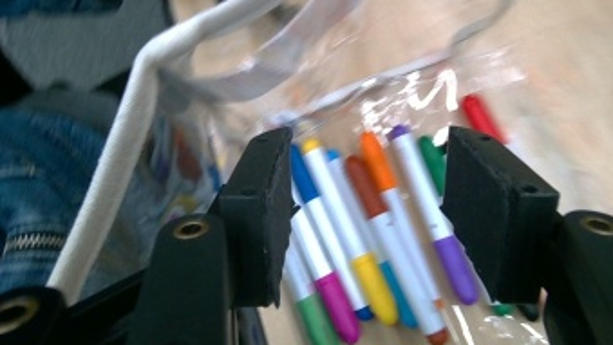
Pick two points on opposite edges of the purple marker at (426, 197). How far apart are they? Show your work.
Physical size ≈ 13.4 cm
Opposite edges: (395, 127), (472, 302)
Apparent size = √((472 - 395)² + (302 - 127)²) = 191 px
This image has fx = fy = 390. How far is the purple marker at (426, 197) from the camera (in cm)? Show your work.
Depth = focal length · physical size / apparent size = 390 · 13.4 / 191 = 27.4 cm
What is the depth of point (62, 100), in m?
0.369
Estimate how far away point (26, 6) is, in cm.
31.9
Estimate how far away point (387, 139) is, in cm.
30.8
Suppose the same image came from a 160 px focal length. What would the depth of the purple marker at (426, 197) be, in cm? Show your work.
Depth = focal length · physical size / apparent size = 160 · 13.4 / 191 = 11.2 cm
